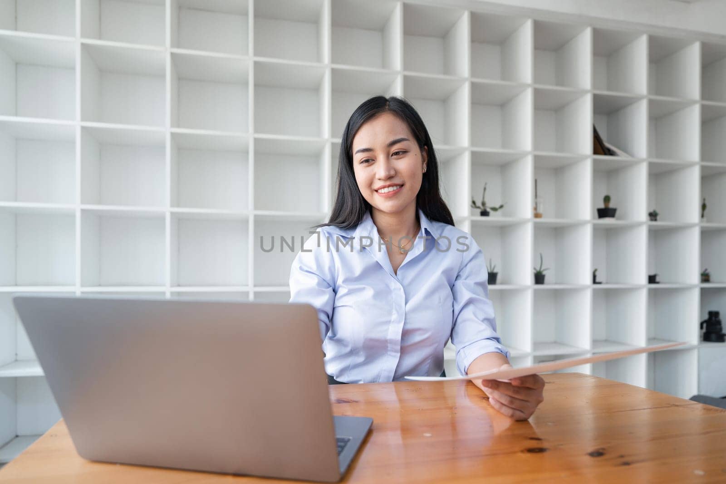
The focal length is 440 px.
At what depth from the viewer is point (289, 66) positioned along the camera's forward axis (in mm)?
2355

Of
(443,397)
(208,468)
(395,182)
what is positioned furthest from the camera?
(395,182)

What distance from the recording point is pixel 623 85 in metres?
2.96

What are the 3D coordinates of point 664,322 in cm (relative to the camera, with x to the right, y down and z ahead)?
(214, 57, 312)

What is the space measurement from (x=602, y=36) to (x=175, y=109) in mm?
2670

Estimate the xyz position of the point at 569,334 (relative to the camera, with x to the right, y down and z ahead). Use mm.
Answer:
(1341, 602, 2863)

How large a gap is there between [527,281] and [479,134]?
1.04 meters

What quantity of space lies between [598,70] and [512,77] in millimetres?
845

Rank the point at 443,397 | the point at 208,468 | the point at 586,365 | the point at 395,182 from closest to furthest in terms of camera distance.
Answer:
the point at 208,468 → the point at 443,397 → the point at 395,182 → the point at 586,365

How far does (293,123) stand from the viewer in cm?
271

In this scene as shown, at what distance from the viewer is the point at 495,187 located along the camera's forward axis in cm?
299

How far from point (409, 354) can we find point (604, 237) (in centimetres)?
244

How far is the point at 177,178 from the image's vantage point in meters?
2.52

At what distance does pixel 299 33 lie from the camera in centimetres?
271

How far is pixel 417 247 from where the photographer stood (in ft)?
4.60

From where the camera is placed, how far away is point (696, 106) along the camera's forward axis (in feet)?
9.47

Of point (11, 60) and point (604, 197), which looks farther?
point (604, 197)

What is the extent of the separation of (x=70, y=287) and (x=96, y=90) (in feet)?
3.46

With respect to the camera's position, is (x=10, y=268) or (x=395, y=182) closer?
(x=395, y=182)

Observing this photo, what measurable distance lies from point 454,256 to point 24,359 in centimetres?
236

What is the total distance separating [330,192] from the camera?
7.79 feet

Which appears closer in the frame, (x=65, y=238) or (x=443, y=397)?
(x=443, y=397)

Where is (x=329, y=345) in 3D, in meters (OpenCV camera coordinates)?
(-0.10, 0.32, 1.35)
